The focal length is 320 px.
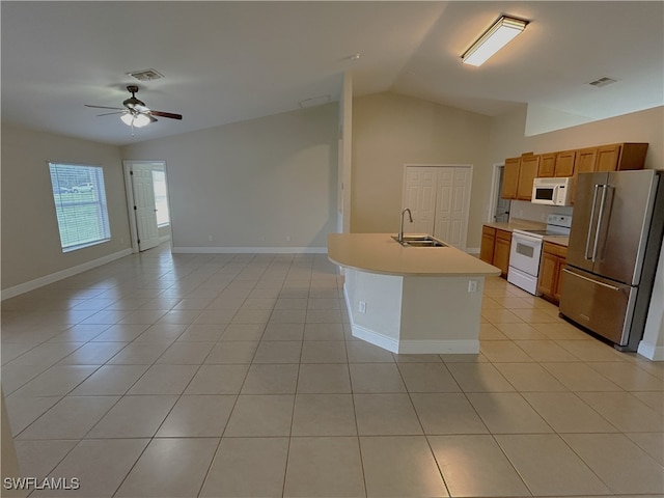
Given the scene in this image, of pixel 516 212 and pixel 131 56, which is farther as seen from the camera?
pixel 516 212

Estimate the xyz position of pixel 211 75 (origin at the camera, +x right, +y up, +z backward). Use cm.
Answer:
(-150, 215, -398)

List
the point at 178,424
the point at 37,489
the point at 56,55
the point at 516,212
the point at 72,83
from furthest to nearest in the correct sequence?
the point at 516,212 > the point at 72,83 > the point at 56,55 > the point at 178,424 > the point at 37,489

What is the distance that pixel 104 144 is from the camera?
21.2 feet

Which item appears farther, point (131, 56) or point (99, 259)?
point (99, 259)

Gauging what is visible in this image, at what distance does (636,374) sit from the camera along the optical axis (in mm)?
2740

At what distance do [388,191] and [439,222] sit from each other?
4.36 ft

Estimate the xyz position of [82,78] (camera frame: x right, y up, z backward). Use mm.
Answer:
(-2632, 1800, -3393)

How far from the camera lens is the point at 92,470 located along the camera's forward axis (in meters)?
1.81

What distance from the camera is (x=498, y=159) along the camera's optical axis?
6367mm

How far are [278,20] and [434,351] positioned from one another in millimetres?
3387

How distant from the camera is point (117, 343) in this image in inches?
127

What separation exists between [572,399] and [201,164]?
7120 millimetres

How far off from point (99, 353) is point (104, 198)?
460cm

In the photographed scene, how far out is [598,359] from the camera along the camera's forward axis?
2.97 meters

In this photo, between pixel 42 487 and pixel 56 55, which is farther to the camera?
pixel 56 55

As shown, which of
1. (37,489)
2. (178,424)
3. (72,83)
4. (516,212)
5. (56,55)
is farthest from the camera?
(516,212)

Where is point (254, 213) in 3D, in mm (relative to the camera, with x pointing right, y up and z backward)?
(-1716, 795, -7141)

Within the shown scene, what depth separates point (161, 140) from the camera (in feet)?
22.5

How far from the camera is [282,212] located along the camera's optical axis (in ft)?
23.4

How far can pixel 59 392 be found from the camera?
2.47 m

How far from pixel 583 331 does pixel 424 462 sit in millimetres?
2817

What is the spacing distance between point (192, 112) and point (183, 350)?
4.18m
